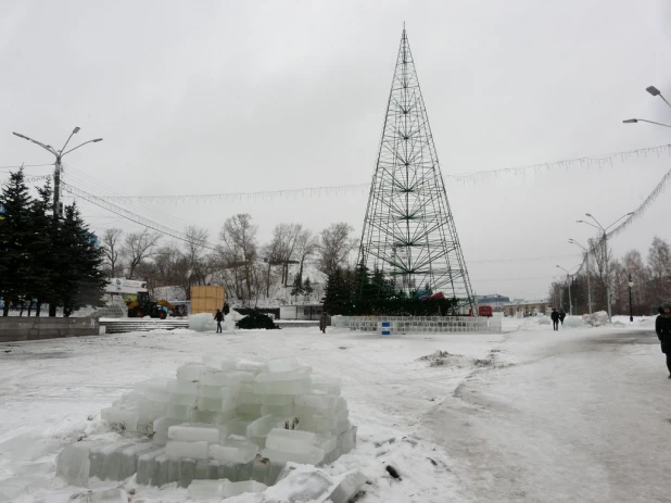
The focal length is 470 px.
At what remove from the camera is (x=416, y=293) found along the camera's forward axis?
2789cm

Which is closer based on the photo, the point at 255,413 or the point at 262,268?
the point at 255,413

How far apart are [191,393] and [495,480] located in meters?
3.22

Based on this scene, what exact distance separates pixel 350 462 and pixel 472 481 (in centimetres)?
126

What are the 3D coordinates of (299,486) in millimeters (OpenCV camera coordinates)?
(-306, 1973, 3953)

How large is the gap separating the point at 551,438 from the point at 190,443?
4.41 metres

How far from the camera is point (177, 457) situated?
4578 mm

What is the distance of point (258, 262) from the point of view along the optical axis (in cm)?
7900

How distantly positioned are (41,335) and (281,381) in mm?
21553

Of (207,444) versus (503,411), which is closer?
(207,444)

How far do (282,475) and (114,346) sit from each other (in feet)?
56.5

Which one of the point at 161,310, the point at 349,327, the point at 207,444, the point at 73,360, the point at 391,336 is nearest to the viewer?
the point at 207,444

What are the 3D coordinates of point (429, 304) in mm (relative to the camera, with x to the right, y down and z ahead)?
(5069, 2872, 25359)

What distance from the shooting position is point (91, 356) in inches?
594

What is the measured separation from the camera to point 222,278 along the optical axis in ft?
256

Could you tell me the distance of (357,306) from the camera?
27953mm

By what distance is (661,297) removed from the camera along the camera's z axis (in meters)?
67.9

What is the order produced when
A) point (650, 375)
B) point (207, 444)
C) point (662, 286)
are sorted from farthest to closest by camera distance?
1. point (662, 286)
2. point (650, 375)
3. point (207, 444)

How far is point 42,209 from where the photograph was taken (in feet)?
82.9

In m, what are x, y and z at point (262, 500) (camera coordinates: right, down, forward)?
(-0.59, 2.02, 3.81)

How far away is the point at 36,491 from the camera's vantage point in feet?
14.6

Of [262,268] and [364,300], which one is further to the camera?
[262,268]

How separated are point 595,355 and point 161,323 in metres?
28.7
